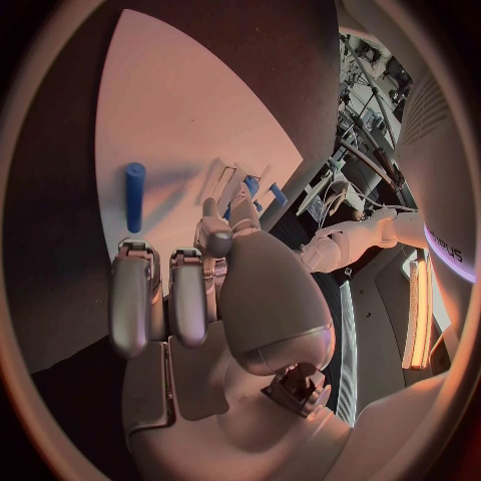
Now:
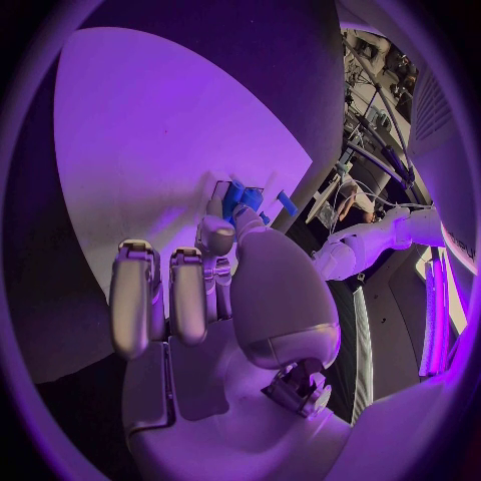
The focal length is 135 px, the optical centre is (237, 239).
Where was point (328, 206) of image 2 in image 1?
[319, 201]
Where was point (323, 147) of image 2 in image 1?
[315, 144]
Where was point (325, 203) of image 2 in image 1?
[316, 198]
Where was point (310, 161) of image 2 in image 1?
[301, 159]
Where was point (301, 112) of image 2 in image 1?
[296, 111]
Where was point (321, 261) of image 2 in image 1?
[307, 254]
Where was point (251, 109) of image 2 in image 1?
[251, 107]
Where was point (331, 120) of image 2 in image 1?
[324, 119]
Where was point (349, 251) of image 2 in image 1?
[335, 246]
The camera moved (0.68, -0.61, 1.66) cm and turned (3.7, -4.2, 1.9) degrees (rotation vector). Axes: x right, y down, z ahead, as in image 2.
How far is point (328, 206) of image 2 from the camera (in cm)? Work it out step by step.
Match in image 1: (319, 201)
Lens distortion: too large to triangulate
Estimated depth ≈ 150.7 cm
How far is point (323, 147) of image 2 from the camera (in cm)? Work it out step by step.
Match in image 1: (315, 144)
Lens distortion: too large to triangulate
Estimated depth ≈ 27.4 cm
